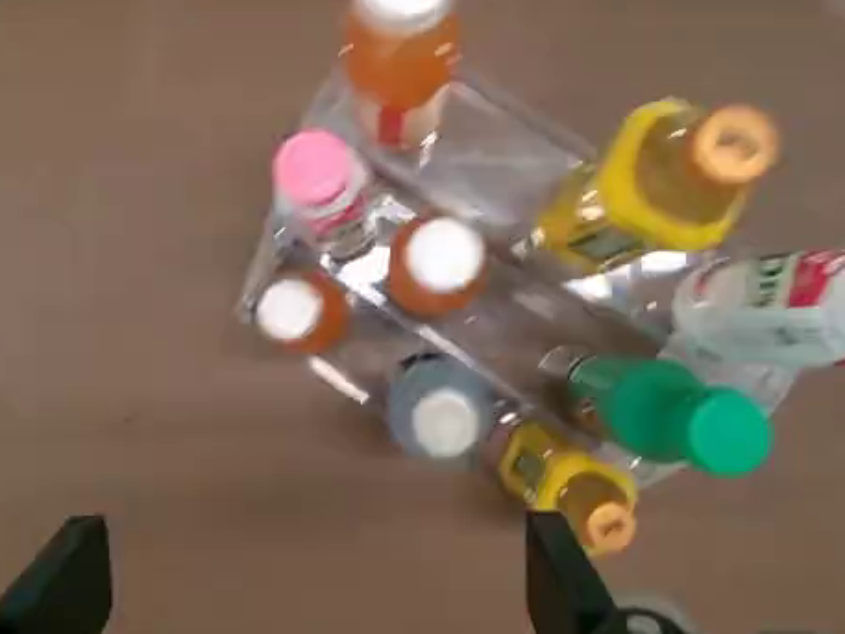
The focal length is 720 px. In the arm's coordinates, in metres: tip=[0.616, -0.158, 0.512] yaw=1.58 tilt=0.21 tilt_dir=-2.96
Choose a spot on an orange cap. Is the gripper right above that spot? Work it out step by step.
Orange cap: pixel (736, 139)
Where the gripper would land: (377, 377)
Offset right in the picture ≈ 0.147 m
Offset up in the picture ≈ 0.112 m
Picture right, in the arm's axes = (cos(yaw), sin(yaw)) = (cos(1.58), sin(1.58)) = (-0.009, 1.000)
Picture up, in the arm's axes = (-sin(yaw), cos(yaw)) = (-1.000, -0.009)
Move = offset right × picture right + offset up × picture up = 0.147 × (-0.009, 1.000) + 0.112 × (-1.000, -0.009) = (-0.113, 0.146) m
Target = tip + move = (0.616, -0.158) + (-0.113, 0.146) = (0.503, -0.012) m
Distance to move = √((-0.113)² + 0.146²) = 0.185 m
Lined up (within 0.02 m)? 0.185 ≥ 0.02, so no
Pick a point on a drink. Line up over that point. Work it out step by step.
Drink: pixel (404, 28)
Where the gripper would land: (377, 377)
Offset right in the picture ≈ 0.023 m
Offset up in the picture ≈ 0.169 m
Picture right, in the arm's axes = (cos(yaw), sin(yaw)) = (cos(1.58), sin(1.58)) = (-0.009, 1.000)
Picture up, in the arm's axes = (-sin(yaw), cos(yaw)) = (-1.000, -0.009)
Move = offset right × picture right + offset up × picture up = 0.023 × (-0.009, 1.000) + 0.169 × (-1.000, -0.009) = (-0.169, 0.021) m
Target = tip + move = (0.616, -0.158) + (-0.169, 0.021) = (0.447, -0.137) m
Distance to move = √((-0.169)² + 0.021²) = 0.170 m
Lined up already (within 0.02 m)? 0.170 ≥ 0.02, so no
